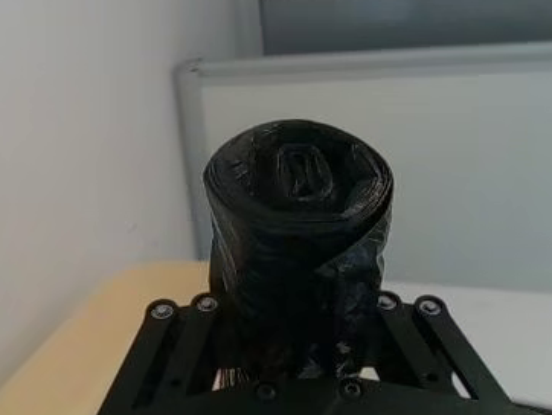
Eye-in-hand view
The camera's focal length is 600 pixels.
Could you estimate how far the point at 177,403 is from the camera?
Answer: Roughly 112 millimetres from the viewpoint.
The point at 266,34 and the point at 406,241: which of them is farther from the lens?
Answer: The point at 266,34 is the more distant one.
Report the depth value at the point at 38,257.
Answer: Around 549 millimetres.
